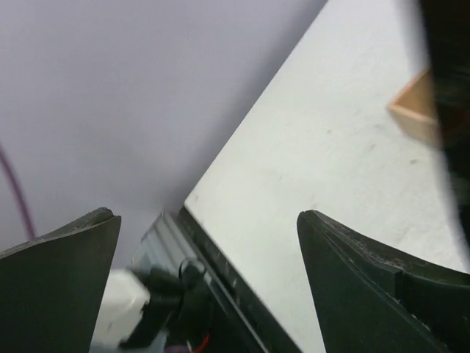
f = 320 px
the wooden box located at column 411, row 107 forward separation from the gripper tips along the gripper's pointing direction (inches): 7.9
the wooden box lateral position vs fingertips (inches; count right as positive): 8.7
